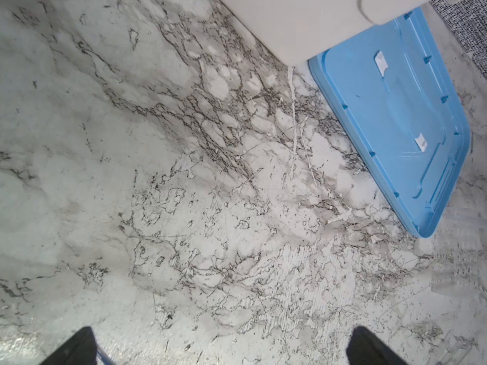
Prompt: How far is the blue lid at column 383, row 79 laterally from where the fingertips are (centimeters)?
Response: right by 23.8

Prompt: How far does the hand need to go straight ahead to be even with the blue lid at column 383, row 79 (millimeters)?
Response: 335

